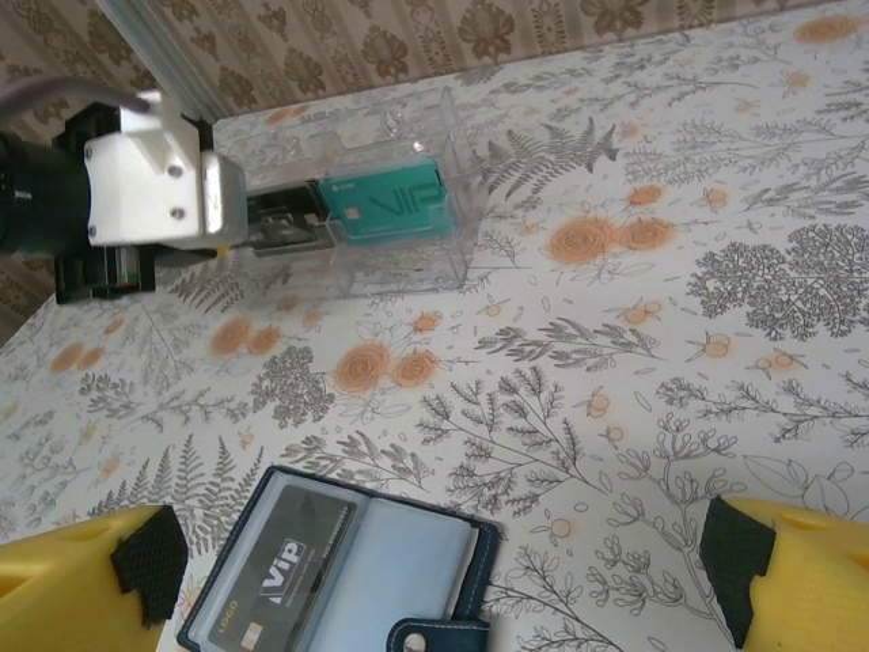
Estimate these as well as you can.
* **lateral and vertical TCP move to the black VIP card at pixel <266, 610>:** 3.4 inches left and 6.8 inches down
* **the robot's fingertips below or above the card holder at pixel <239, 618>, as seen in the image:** above
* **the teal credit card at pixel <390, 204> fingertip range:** 12.3 inches
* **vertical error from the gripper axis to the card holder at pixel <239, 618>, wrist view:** 7.0 inches down
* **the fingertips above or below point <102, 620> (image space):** above
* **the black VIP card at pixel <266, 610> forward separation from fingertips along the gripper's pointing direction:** 4.4 inches
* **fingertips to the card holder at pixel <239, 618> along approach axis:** 4.4 inches
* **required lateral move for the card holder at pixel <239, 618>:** left
